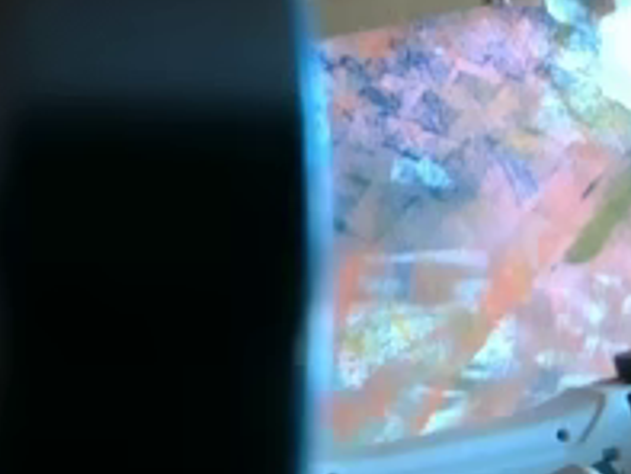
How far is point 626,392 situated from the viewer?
523 millimetres

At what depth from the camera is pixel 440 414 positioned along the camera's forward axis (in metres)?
1.314

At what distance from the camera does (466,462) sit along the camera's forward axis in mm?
498

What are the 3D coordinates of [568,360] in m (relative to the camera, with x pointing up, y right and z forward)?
(-0.139, 0.286, 1.305)

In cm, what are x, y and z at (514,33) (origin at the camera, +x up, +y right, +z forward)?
(19.6, 18.5, 102.6)

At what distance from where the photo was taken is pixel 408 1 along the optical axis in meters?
0.980

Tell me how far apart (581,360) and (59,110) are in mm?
1312

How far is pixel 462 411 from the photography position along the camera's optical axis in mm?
1319

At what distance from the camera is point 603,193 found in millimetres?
1167

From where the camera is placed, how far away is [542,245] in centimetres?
119.4

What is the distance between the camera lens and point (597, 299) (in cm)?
126.0

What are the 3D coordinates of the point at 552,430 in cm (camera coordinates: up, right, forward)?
(-8.6, 10.4, 51.2)

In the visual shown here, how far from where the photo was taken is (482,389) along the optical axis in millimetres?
1305
